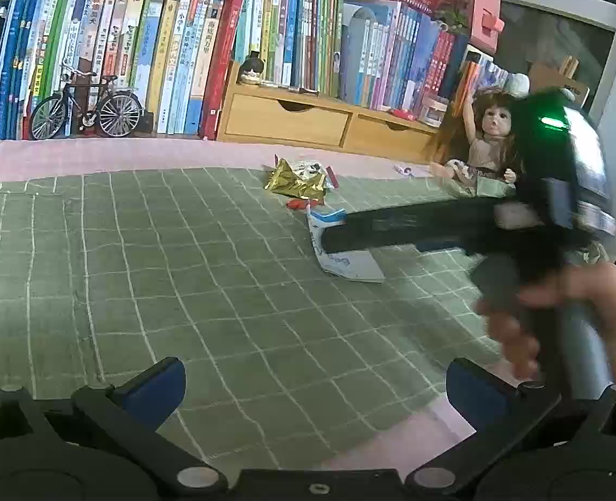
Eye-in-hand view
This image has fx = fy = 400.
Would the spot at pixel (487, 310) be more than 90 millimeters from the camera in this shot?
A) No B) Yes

B) Yes

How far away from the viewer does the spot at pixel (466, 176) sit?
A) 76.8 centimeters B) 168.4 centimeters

A) 76.8 centimeters

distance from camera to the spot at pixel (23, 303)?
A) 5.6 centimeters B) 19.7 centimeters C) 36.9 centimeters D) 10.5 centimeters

B) 19.7 centimeters

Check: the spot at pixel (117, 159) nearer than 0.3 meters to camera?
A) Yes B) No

B) No

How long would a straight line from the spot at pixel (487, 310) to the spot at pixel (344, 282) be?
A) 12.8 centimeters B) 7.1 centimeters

A) 12.8 centimeters

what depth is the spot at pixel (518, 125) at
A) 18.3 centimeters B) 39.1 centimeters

A) 18.3 centimeters

